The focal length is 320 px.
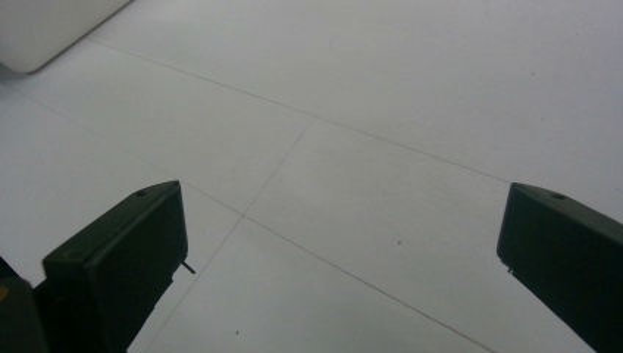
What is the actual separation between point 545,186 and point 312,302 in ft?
0.498

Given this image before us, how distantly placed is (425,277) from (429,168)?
0.229 feet

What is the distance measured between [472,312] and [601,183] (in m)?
0.109

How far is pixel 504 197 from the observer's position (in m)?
0.187

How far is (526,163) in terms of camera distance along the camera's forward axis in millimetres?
195

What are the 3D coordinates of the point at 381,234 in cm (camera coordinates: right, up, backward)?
(4.2, -3.5, -18.9)

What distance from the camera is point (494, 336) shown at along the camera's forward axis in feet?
0.501

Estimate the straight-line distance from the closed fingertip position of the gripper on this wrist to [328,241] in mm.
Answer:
87

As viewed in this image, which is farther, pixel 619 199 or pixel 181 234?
pixel 619 199

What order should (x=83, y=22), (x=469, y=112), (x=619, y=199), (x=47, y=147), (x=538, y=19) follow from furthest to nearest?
(x=83, y=22) → (x=47, y=147) → (x=538, y=19) → (x=469, y=112) → (x=619, y=199)

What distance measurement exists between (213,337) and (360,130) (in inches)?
6.37

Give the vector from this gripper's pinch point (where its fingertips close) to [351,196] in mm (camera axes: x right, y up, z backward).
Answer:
(17, -6, -93)

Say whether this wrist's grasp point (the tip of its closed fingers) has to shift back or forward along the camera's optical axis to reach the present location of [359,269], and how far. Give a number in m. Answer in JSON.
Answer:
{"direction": "forward", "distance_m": 0.068}

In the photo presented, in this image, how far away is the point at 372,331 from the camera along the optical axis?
0.163 metres

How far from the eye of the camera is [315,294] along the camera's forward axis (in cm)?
17.8

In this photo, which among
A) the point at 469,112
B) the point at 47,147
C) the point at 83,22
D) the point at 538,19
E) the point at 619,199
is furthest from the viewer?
the point at 83,22

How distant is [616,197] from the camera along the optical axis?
0.176m

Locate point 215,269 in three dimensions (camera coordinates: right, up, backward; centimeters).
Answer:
(-5.9, -5.8, -19.6)

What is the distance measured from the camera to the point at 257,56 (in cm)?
29.8

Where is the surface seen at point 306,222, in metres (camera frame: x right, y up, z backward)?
(-0.003, -0.029, -0.202)

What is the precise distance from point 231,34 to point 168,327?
27.1 cm

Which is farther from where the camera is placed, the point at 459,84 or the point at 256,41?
the point at 256,41

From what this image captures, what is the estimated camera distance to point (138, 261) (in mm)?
69

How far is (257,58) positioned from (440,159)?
0.188 metres

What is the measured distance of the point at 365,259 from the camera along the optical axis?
18.3 cm

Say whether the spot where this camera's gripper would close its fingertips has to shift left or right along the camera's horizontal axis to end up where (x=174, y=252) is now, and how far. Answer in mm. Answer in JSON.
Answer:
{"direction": "left", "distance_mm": 45}

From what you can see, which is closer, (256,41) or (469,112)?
(469,112)
